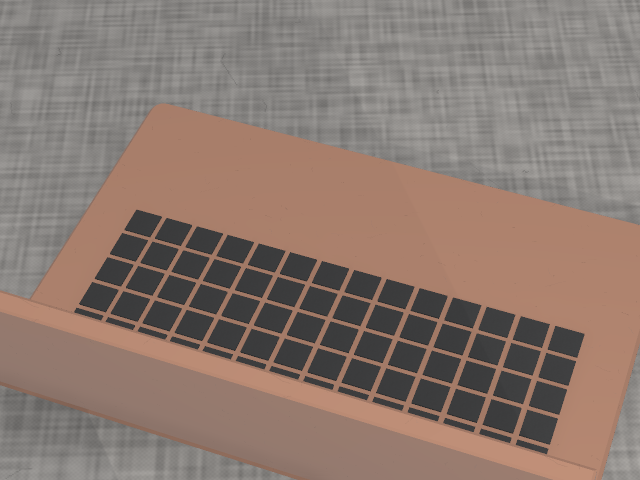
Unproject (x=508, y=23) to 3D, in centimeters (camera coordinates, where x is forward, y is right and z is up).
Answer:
(94.1, 12.4, 14.3)

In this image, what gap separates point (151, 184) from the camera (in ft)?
2.74

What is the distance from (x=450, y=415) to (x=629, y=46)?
1.053 ft

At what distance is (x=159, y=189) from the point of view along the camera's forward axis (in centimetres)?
83.3

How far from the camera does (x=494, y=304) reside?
77.4 centimetres

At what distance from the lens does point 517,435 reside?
719 mm

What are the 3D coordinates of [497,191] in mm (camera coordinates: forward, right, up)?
(828, 103, 28)

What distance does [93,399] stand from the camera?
697 mm

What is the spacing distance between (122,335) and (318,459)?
137 millimetres

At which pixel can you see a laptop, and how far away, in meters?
(333,312), 0.772 meters

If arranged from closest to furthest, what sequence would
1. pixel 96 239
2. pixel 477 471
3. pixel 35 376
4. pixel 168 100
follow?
pixel 477 471
pixel 35 376
pixel 96 239
pixel 168 100

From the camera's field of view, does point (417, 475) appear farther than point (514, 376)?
No

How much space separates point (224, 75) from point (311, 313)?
0.21 meters

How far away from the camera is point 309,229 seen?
2.660ft

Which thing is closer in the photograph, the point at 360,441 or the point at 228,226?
the point at 360,441

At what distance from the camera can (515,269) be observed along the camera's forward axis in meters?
0.79

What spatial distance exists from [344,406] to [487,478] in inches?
2.59

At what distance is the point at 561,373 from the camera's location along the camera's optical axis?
29.23 inches
